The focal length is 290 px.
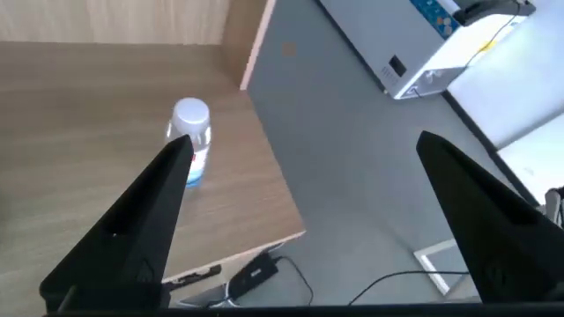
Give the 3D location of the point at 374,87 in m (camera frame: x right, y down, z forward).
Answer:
(0.674, -0.509, 2.092)

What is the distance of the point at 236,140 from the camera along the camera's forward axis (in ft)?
1.868

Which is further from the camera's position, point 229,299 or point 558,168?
point 558,168

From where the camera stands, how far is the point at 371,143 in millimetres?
1826

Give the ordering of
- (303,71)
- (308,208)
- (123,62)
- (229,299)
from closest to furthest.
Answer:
(123,62) < (229,299) < (308,208) < (303,71)

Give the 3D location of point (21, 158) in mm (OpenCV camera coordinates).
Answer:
(-380, 3, 414)

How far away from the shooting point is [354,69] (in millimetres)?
2114

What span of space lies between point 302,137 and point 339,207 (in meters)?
0.438

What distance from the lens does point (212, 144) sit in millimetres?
545

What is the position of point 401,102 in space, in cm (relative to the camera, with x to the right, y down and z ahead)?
(89.3, -40.8, 213.6)

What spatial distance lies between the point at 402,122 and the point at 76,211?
2.020m

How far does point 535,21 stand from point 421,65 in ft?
2.890

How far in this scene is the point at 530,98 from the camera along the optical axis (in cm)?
202.5

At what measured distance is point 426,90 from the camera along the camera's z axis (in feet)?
7.182

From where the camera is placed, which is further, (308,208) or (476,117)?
(476,117)

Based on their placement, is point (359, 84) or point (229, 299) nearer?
point (229, 299)

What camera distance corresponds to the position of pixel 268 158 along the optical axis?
573 mm

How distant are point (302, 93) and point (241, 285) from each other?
1.165 meters

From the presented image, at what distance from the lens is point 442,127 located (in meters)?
2.197

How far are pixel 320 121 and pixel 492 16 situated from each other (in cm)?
116.5

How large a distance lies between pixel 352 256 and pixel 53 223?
128.6 cm

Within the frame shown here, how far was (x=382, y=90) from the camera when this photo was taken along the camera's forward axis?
2122 millimetres

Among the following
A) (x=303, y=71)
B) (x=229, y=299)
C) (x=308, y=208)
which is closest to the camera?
(x=229, y=299)
